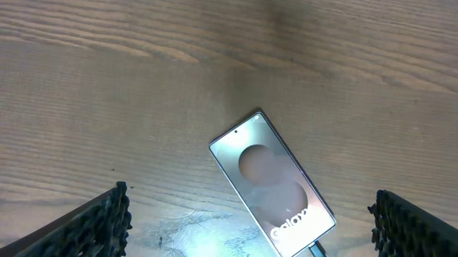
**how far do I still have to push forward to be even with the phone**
16.8 centimeters

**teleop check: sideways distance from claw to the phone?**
right 1.5 centimeters

